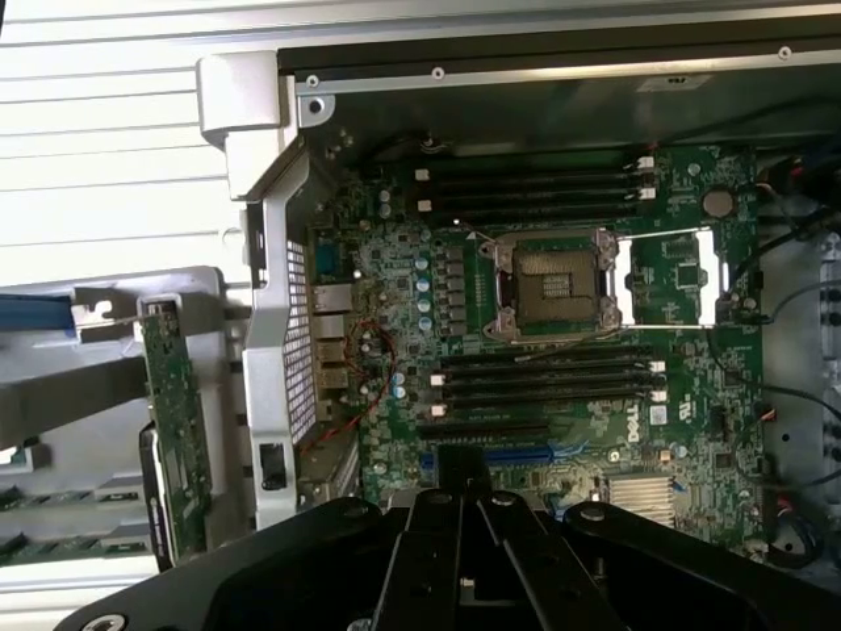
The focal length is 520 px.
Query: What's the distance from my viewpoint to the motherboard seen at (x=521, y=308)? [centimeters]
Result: 35.4 cm
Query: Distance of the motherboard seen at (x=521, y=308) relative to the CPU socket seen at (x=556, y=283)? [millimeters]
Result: 30 mm
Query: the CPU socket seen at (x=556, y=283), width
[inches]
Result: 3.1 in
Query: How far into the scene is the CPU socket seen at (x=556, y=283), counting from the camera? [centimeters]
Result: 35.4 cm
